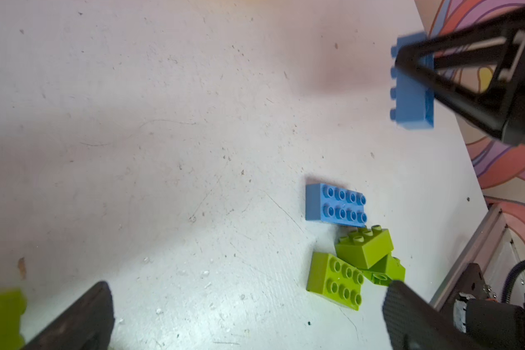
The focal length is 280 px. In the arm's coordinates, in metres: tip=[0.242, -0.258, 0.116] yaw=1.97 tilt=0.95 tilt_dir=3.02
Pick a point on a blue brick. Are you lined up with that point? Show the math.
Blue brick: pixel (414, 105)
Spot straight below the gripper: (149, 273)
Error right in the picture ≈ 0.154 m
Error up in the picture ≈ 0.108 m
Picture right, in the arm's axes = (cos(yaw), sin(yaw)) = (cos(1.97), sin(1.97)) = (-0.389, 0.921)
Picture up, in the arm's axes = (-sin(yaw), cos(yaw)) = (-0.921, -0.389)
Move = error right · picture right + error up · picture up = 0.154 · (-0.389, 0.921) + 0.108 · (-0.921, -0.389) = (-0.159, 0.100) m
New position = tip + move = (0.242, -0.258) + (-0.159, 0.100) = (0.083, -0.158) m
Length of the move = √((-0.159)² + 0.100²) = 0.188 m
Lined up (within 0.02 m)? 0.188 ≥ 0.02, so no
